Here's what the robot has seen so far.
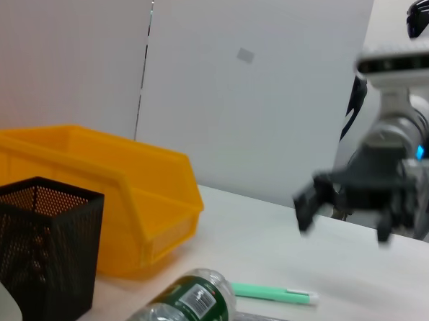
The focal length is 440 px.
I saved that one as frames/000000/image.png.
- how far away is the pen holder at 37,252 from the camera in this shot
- about 32.6 cm
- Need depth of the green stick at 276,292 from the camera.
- about 47.3 cm
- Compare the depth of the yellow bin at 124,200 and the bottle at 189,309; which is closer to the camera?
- the bottle
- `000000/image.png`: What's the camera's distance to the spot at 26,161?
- about 47.3 cm
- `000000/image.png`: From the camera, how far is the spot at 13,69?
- about 55.0 cm
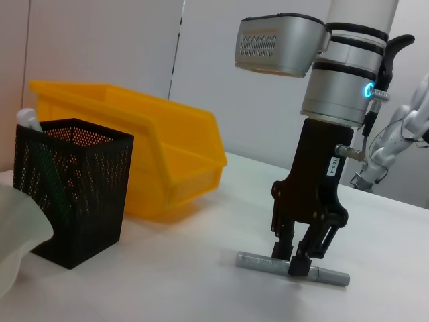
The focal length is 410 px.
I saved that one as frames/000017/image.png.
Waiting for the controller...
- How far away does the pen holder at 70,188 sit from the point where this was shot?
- about 33.3 cm
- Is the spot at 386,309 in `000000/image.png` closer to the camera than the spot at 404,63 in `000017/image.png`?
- yes
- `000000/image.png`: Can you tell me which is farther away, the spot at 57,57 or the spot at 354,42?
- the spot at 354,42
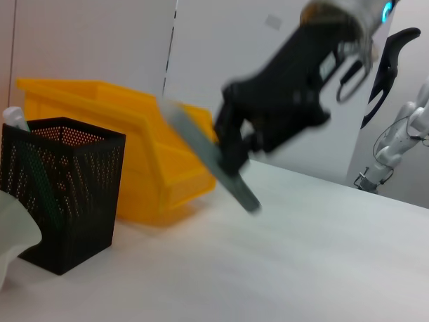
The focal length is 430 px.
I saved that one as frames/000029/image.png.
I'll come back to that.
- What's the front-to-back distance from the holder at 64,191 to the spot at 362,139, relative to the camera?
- about 219.1 cm
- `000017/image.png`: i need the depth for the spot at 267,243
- about 47.7 cm
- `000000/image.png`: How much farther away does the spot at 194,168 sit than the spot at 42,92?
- about 28.3 cm
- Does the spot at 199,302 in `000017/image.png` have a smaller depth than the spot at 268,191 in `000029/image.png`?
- yes
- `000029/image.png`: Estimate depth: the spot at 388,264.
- about 49.7 cm
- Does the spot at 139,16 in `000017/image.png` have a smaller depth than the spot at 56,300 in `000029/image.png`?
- no
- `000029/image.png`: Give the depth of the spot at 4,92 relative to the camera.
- about 52.1 cm
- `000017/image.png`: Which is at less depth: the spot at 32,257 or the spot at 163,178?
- the spot at 32,257
